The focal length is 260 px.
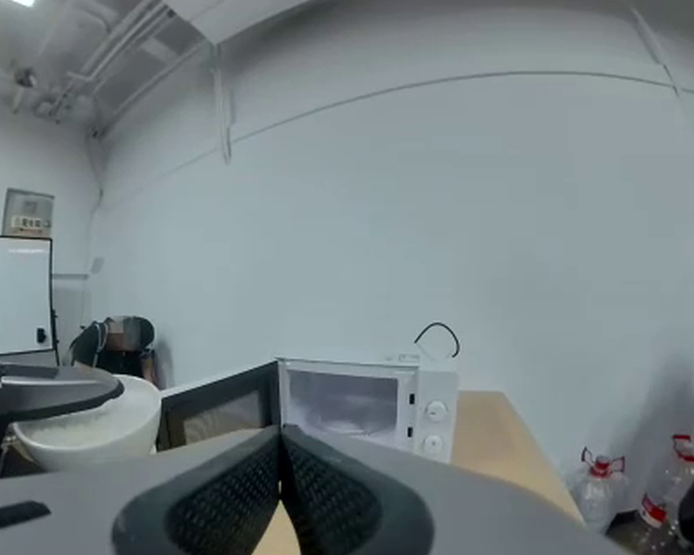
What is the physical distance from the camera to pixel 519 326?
0.948m

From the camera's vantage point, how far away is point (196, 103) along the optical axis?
1449 mm

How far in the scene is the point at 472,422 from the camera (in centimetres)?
71.6

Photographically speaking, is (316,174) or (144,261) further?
(144,261)

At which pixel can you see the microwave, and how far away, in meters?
[363, 404], 0.582 meters

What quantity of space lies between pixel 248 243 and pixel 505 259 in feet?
3.757

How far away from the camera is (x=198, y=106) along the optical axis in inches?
56.81

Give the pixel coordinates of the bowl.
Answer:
(89, 430)

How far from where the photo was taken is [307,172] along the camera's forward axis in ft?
3.950

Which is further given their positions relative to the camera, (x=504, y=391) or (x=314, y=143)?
(x=314, y=143)

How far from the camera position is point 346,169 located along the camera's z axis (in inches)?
45.59

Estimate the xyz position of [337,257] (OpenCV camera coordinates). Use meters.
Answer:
(-0.040, -0.087, 1.144)

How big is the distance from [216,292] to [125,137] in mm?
1874

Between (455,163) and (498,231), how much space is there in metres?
0.318

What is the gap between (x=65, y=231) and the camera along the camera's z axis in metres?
1.441

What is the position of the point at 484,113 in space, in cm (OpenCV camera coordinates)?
(61.3, -69.3, 101.7)

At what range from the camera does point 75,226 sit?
152.9 cm

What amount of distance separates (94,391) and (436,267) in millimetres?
1069

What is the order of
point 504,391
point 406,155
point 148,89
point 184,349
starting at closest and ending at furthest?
point 504,391 → point 406,155 → point 184,349 → point 148,89
